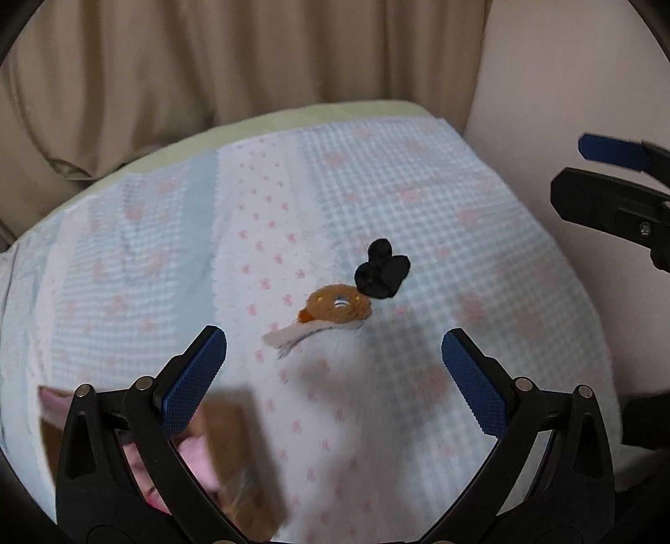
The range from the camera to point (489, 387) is 68 millimeters.
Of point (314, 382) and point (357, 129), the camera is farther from point (357, 129).
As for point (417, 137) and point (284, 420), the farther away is point (417, 137).
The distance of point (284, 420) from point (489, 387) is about 313 millimeters.
